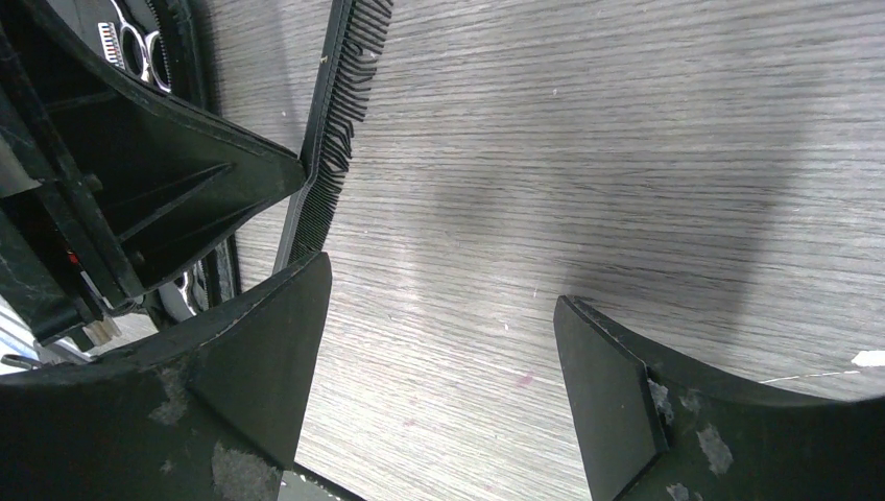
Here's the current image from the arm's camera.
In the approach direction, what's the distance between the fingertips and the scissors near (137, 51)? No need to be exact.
around 14 cm

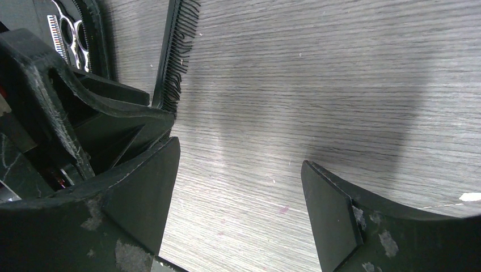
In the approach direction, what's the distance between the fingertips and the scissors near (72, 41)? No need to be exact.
around 13 cm

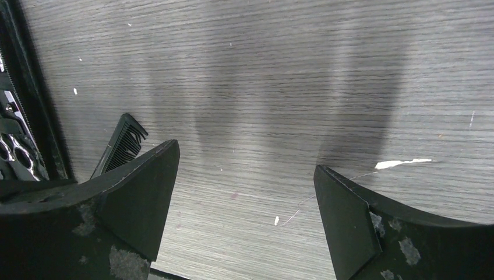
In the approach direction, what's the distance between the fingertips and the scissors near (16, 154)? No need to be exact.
around 6 cm

